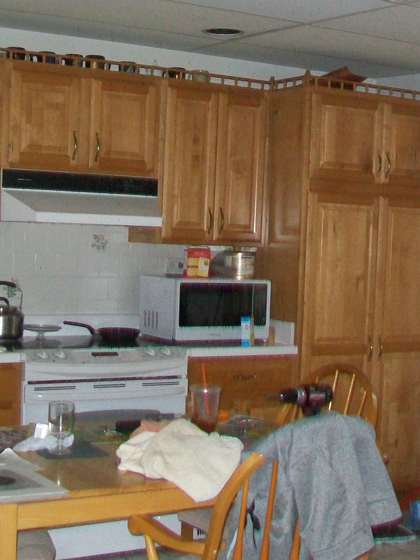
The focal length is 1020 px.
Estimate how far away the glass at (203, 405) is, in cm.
357.8
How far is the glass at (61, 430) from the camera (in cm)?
322.8
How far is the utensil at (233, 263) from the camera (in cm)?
504.1
